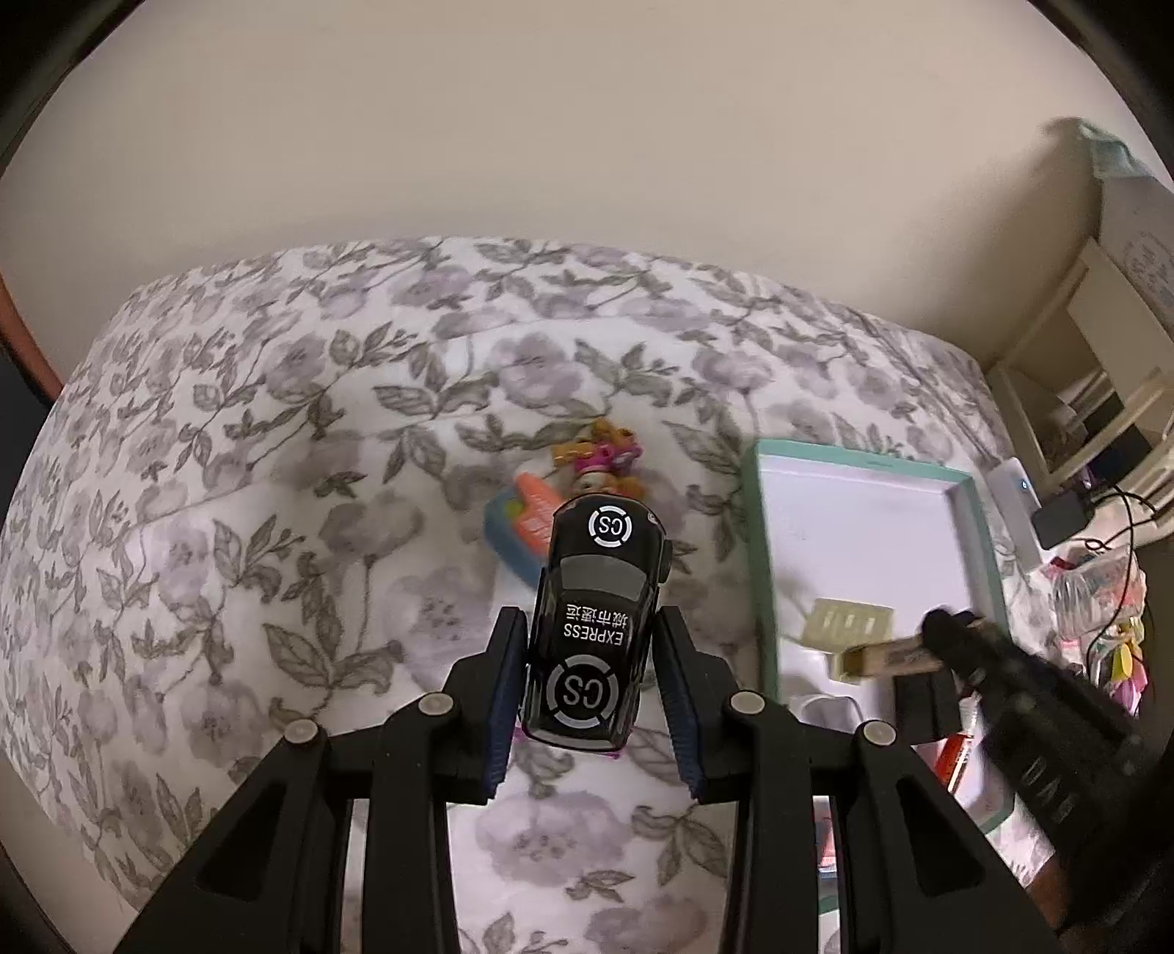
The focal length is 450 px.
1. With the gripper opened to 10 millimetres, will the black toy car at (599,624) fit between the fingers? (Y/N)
N.
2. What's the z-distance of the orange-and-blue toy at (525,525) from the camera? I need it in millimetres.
213 millimetres from the camera.
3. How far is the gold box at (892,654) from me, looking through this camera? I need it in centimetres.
Looks like 14.4 centimetres.
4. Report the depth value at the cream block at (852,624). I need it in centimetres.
The cream block at (852,624) sits about 20.5 centimetres away.
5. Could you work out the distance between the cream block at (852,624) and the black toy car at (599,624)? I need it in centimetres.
Roughly 17.5 centimetres in a straight line.
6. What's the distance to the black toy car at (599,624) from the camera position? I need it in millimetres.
Looks like 104 millimetres.
